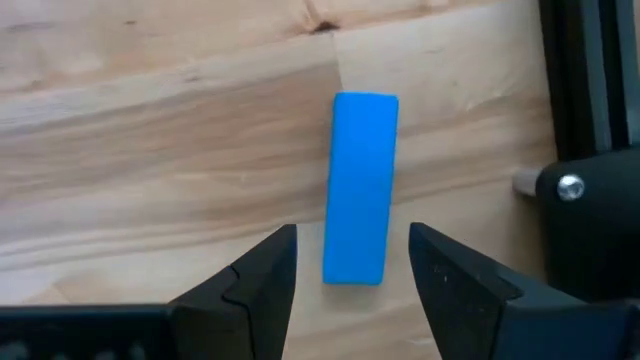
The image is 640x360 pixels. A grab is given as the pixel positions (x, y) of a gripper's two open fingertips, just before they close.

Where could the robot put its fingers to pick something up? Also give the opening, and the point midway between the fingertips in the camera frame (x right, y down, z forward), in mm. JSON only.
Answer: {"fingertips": [[300, 184], [412, 192]], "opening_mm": 48, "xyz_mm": [13, 3, 139]}

